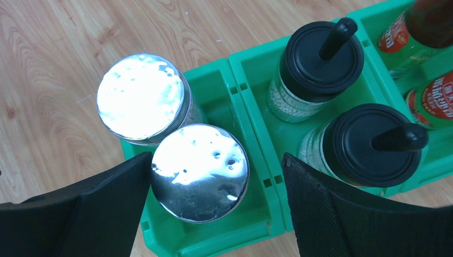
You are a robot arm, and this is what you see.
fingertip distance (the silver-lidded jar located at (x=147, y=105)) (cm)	5
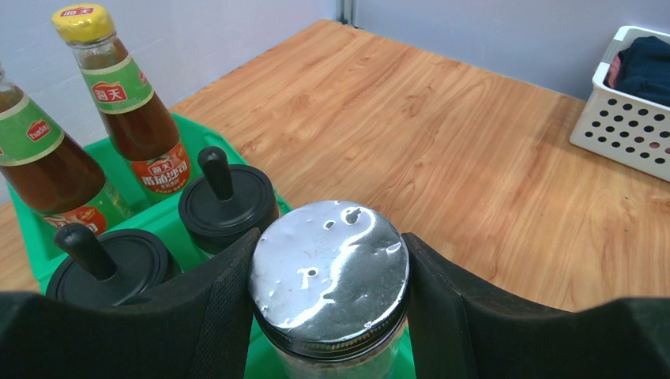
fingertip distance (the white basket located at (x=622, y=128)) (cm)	41
